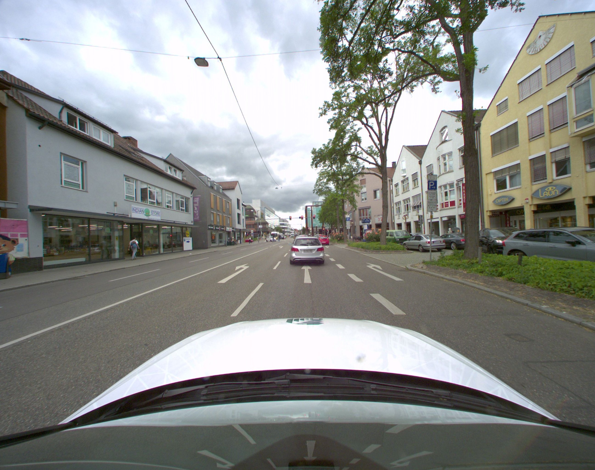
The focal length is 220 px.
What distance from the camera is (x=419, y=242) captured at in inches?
720

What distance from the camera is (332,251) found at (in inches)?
825

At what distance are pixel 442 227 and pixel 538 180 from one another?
11714mm

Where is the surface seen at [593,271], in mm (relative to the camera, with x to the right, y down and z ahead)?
(6154, 794, 4687)

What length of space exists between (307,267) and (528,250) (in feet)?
30.5

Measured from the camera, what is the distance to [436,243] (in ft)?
56.6

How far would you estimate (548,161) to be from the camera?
15.9 m

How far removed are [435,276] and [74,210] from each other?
19500 mm

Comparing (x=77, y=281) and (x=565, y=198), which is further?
(x=565, y=198)

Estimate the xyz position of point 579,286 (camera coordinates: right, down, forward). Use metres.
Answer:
(5.45, 1.02, 4.36)

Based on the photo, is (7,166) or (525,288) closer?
(525,288)

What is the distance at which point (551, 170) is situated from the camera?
620 inches

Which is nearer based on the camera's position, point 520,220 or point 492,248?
point 492,248

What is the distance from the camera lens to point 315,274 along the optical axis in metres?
8.70

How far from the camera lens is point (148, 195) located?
964 inches

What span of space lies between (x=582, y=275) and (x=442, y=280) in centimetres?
288

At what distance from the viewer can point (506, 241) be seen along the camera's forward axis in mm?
10282

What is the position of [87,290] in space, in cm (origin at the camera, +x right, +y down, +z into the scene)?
(-668, 174, 693)

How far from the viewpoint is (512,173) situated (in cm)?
1870

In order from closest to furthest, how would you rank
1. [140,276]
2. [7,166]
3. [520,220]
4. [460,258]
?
[460,258]
[140,276]
[7,166]
[520,220]

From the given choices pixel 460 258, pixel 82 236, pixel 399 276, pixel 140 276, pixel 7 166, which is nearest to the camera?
pixel 399 276

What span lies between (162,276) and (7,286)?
5.25 metres

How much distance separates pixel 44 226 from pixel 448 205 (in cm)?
3442
